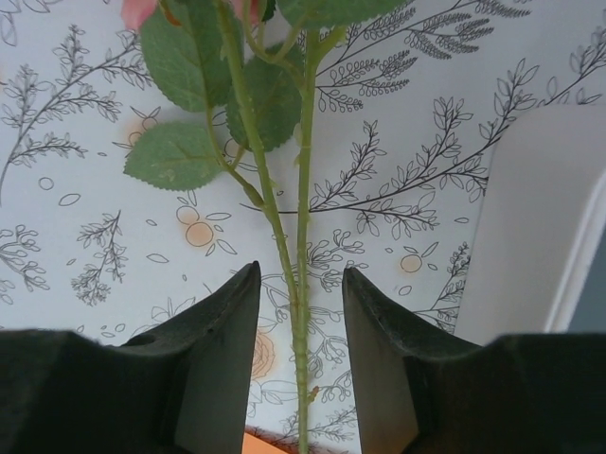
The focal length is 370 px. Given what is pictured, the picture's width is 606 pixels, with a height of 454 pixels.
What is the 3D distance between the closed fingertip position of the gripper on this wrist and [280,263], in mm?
20

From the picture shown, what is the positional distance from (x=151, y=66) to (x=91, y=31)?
2.8 cm

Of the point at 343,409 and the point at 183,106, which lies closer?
the point at 183,106

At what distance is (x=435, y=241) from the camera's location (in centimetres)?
15.8

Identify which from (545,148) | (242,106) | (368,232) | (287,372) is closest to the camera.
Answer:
(545,148)

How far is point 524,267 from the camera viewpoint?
4.59 inches

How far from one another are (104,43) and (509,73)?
0.488ft

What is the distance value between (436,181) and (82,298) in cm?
17.3

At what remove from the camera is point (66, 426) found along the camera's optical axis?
3.5 centimetres

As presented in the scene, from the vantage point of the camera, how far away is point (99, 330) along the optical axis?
0.615 feet

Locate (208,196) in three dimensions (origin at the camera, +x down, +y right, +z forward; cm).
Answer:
(-1.2, -4.1, 15.7)

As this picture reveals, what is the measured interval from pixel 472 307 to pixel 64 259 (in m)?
0.184

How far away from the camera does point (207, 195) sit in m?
0.157

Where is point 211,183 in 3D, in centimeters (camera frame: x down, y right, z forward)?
(-1.7, -3.9, 15.5)

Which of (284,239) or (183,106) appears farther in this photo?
(284,239)

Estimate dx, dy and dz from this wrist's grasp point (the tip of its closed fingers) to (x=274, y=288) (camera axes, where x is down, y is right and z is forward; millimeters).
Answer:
(10, -12, 22)

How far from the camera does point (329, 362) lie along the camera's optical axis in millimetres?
186

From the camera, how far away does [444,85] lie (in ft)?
0.445

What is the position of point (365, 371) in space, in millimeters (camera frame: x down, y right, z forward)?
(36, 15, 92)

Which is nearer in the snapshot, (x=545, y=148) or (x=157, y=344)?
(x=157, y=344)

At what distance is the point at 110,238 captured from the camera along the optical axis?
0.167 m

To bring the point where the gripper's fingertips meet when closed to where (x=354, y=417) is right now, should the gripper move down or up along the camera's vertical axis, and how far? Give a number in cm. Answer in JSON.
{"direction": "down", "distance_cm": 8.4}

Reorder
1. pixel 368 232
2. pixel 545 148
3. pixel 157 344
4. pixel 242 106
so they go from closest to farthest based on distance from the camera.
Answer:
1. pixel 157 344
2. pixel 545 148
3. pixel 242 106
4. pixel 368 232

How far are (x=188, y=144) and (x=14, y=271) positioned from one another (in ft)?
0.369

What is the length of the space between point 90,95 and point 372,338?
13.9cm

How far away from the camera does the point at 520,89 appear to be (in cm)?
13.4

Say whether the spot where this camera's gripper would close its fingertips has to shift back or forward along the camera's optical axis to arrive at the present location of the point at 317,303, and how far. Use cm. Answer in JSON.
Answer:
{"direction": "forward", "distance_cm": 2.4}
